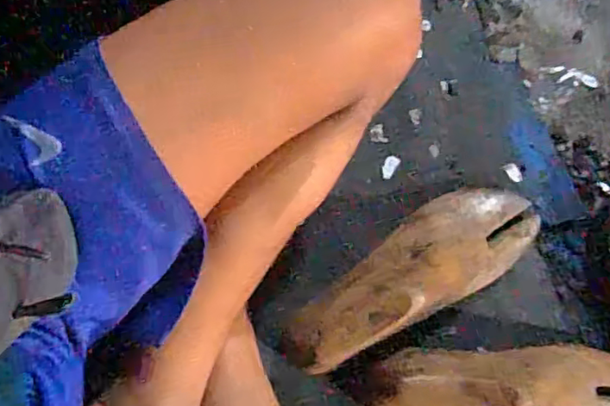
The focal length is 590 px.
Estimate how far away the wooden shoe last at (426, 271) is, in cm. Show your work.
Endpoints: (281, 343), (531, 203)
True size ≈ 24.0 cm
Apparent size = √((531 − 281)² + (343 − 203)²) = 287 px
Depth = focal length × true size ÷ apparent size = 590 × 24.0 ÷ 287 = 49.3 cm
